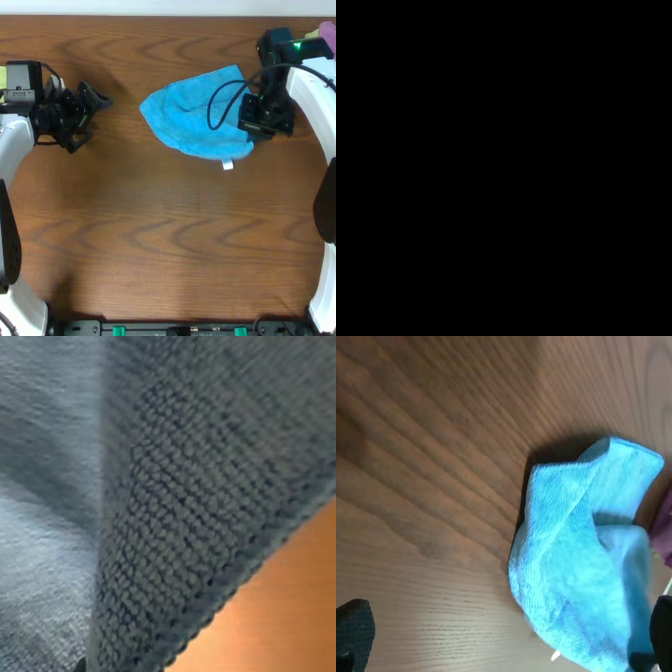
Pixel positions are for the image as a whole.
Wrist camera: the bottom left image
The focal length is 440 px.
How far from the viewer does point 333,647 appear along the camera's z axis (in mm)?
203

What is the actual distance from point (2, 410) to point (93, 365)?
3.7cm

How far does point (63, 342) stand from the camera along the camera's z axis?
5.54 inches

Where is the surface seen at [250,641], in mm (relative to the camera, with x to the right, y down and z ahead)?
(36, 62, 203)

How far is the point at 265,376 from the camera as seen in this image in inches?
5.46

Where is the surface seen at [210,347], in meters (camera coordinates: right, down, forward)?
(0.012, -0.046, 0.138)

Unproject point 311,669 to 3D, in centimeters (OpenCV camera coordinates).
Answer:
(6.5, 7.6, 21.1)

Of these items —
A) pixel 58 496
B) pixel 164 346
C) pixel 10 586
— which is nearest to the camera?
pixel 164 346

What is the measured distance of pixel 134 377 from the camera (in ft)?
0.463

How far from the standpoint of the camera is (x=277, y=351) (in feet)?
0.455

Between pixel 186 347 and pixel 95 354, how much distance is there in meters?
0.029

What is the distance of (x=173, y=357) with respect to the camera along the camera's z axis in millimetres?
138

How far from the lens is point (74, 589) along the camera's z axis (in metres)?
0.183

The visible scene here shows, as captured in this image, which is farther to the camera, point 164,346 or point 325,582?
point 325,582

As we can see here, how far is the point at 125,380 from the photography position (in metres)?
0.142

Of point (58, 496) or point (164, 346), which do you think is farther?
point (58, 496)

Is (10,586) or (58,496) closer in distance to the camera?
(58,496)

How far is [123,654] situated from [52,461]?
0.304 feet

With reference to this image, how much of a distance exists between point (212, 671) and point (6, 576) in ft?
0.354

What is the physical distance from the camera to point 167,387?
0.452 ft

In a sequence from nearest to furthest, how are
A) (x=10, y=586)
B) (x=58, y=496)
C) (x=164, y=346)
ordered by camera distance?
(x=164, y=346), (x=58, y=496), (x=10, y=586)

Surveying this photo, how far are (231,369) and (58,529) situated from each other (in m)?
0.086

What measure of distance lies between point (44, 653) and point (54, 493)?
82 mm
